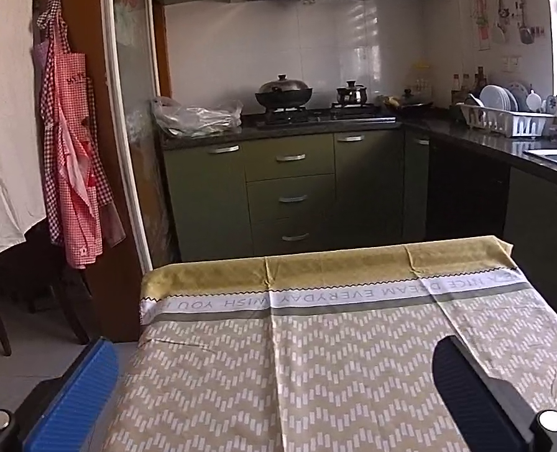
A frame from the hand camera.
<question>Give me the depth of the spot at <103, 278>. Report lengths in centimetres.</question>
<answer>~145 cm</answer>
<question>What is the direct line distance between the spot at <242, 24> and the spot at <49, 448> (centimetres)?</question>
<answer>~241 cm</answer>
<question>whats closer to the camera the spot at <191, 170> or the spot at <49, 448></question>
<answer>the spot at <49, 448></answer>
